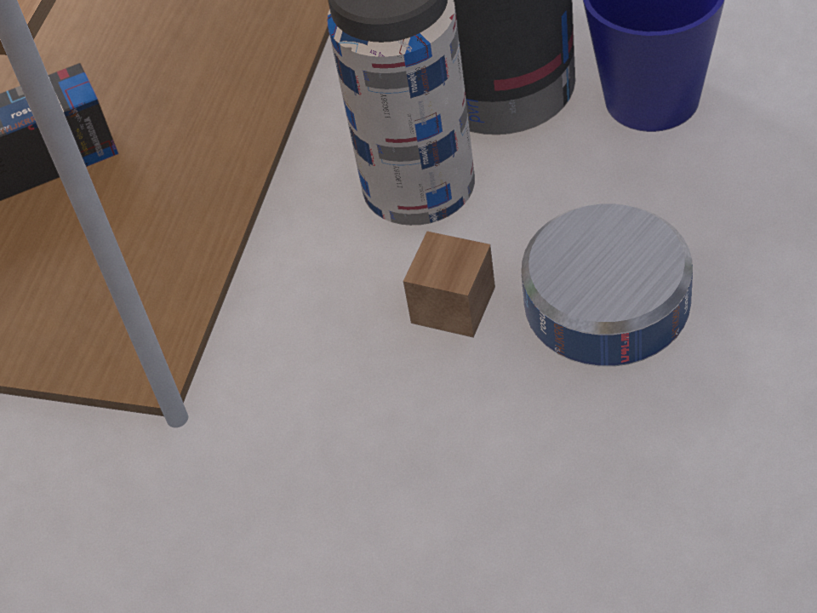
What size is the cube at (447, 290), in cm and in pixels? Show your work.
Actual size ≈ 4.8 cm
Edge pixels: (439, 329), (459, 237)
Size in the image = √((459 − 439)² + (329 − 237)²) = 94 px
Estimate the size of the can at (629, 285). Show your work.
Actual size ≈ 8.2 cm
Edge pixels: (522, 285), (691, 285)
Size in the image = 691 − 522 = 169 px
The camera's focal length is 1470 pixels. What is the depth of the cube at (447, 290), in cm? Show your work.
Distance = focal length × actual size / size in the image = 1470 × 4.8 / 94 = 75.1 cm
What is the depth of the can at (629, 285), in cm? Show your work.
Distance = focal length × actual size / size in the image = 1470 × 8.2 / 169 = 71.3 cm
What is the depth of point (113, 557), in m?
0.701
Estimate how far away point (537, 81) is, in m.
0.814
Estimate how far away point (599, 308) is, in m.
0.716
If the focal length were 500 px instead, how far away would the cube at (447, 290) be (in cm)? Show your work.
Distance = focal length × actual size / size in the image = 500 × 4.8 / 94 = 25.5 cm
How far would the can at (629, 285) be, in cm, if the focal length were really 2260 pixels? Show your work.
Distance = focal length × actual size / size in the image = 2260 × 8.2 / 169 = 109.7 cm
